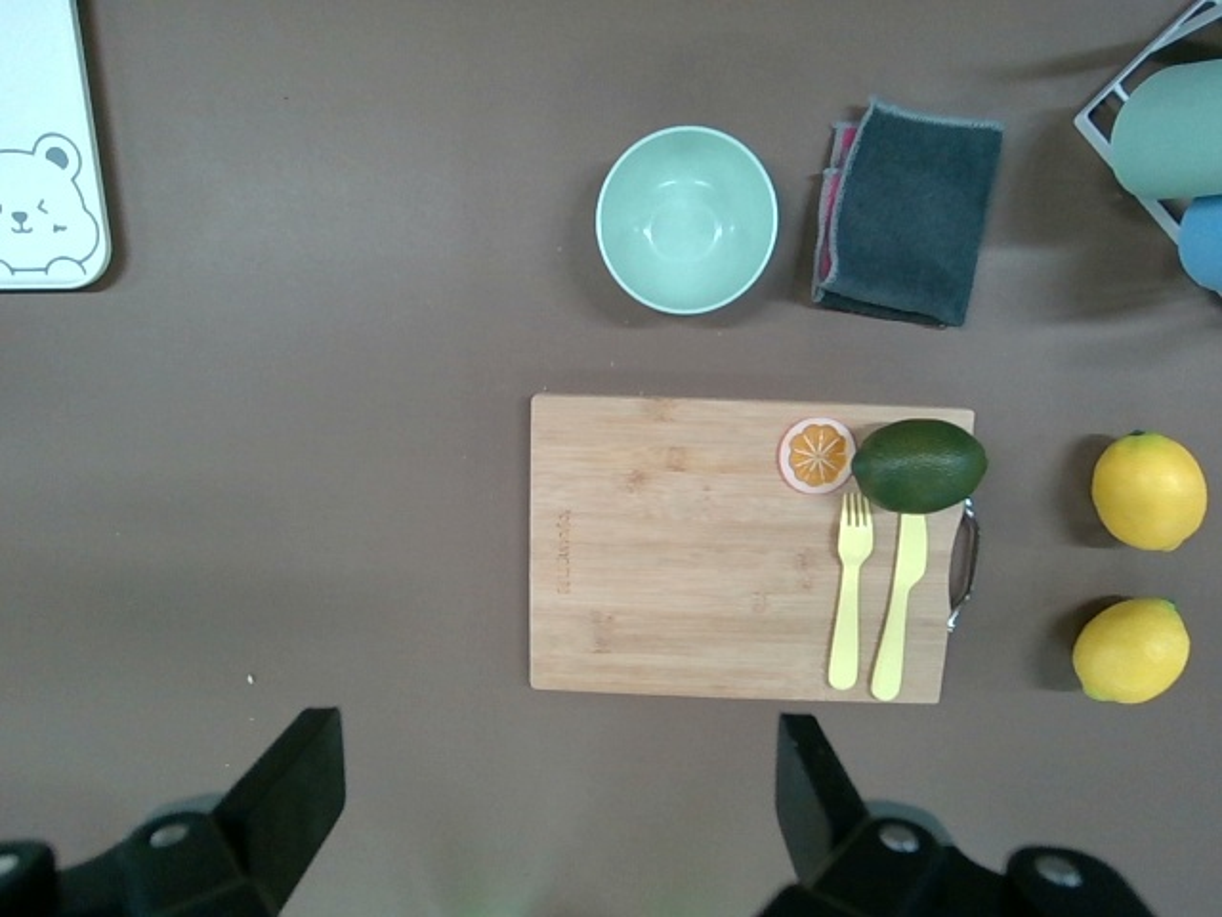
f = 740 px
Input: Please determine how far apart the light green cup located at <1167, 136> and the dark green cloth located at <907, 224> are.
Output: Around 149 millimetres
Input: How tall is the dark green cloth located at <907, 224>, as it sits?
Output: Around 39 millimetres
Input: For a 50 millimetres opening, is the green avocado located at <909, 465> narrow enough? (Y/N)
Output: N
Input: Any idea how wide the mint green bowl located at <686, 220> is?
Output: Around 121 millimetres
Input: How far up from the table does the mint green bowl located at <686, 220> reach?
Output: Around 47 millimetres
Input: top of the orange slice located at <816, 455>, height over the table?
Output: Around 19 millimetres
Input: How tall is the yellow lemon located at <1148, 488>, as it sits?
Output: Around 56 millimetres
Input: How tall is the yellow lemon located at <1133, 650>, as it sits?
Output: Around 56 millimetres
